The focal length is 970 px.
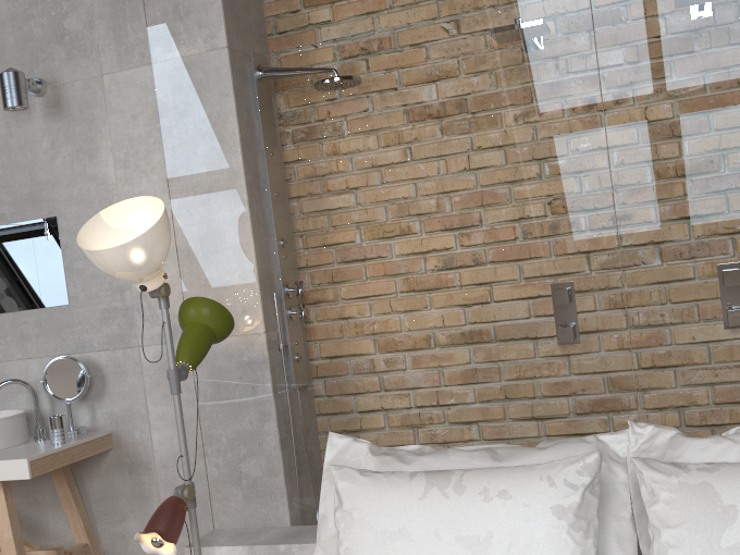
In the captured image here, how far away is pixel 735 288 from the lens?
2.69 m

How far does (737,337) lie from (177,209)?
1.77m

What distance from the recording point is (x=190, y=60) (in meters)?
3.16

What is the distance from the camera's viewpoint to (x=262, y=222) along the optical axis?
310 centimetres

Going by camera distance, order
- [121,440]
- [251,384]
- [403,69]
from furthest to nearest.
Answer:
[121,440], [251,384], [403,69]

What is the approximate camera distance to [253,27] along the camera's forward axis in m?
3.09

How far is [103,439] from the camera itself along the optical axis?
398cm

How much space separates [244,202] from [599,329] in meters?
1.18

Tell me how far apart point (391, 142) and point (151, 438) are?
1.78 meters

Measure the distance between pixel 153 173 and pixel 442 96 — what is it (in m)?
1.50

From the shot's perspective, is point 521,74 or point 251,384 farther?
point 251,384

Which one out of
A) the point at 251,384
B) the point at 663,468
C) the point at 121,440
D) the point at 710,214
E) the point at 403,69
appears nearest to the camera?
the point at 663,468

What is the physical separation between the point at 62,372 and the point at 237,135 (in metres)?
1.47

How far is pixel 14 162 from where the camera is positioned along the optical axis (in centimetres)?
413

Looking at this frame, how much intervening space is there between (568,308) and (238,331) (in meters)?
1.06

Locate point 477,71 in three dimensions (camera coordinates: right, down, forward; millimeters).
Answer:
(315, -606, 2877)

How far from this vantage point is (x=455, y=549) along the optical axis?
232 centimetres

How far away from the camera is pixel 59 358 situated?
396 cm

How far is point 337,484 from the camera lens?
2547 millimetres

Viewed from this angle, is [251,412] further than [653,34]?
Yes

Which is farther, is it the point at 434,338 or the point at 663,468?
the point at 434,338

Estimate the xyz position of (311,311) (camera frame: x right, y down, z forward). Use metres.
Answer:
(-0.19, 0.11, 3.07)

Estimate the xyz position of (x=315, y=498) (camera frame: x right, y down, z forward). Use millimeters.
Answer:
(-178, 716, 3089)
